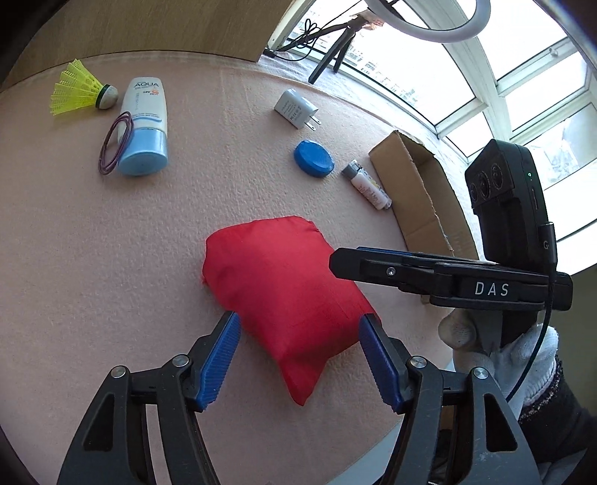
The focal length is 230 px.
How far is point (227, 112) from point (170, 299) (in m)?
0.209

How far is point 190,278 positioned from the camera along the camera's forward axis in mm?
148

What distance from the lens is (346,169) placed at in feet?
0.885

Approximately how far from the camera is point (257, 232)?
0.145 meters

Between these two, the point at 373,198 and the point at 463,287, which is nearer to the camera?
the point at 463,287

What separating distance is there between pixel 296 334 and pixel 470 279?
9.7cm

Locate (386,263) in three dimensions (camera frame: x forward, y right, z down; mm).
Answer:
(118, 47, 5)

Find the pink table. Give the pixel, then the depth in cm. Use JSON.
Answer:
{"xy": [112, 261], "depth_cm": 11.9}

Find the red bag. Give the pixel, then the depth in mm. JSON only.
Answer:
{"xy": [284, 295], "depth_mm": 131}

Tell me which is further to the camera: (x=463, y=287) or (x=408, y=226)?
(x=408, y=226)

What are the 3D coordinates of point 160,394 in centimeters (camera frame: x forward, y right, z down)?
(5.2, -4.3, 4.4)

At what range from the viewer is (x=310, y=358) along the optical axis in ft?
0.435

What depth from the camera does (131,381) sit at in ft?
0.189

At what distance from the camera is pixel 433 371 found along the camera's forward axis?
6.4 cm

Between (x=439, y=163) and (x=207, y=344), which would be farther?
(x=439, y=163)

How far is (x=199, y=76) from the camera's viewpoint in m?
0.215

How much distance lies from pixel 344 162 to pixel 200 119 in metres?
0.193

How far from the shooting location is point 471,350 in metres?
0.104

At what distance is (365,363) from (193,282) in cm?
17.1
